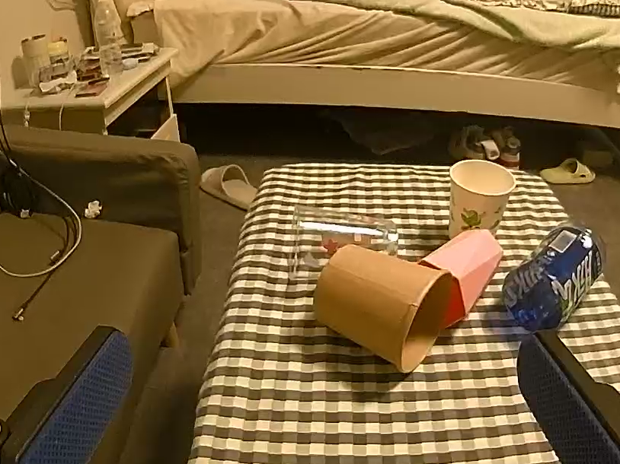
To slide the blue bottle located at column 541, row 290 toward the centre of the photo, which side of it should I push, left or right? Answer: right
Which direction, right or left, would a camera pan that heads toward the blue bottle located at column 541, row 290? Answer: right
